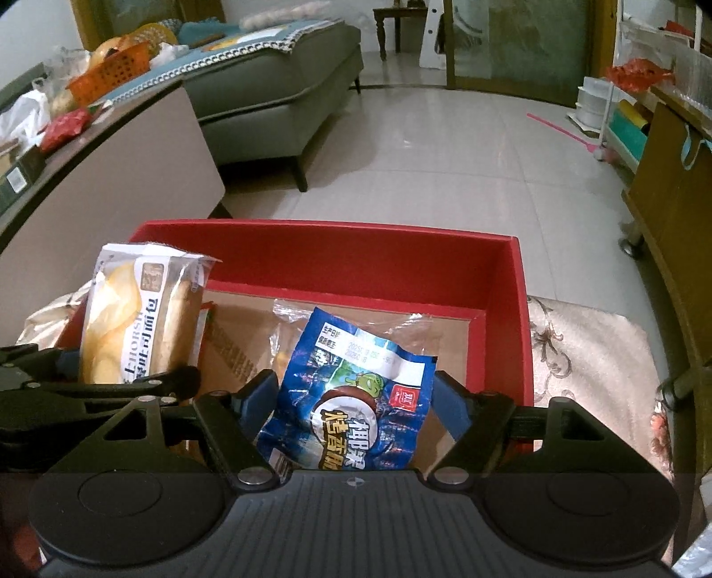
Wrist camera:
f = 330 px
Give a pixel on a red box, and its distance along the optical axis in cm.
x=401, y=262, 20.2 cm
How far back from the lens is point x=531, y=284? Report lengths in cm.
56.5 cm
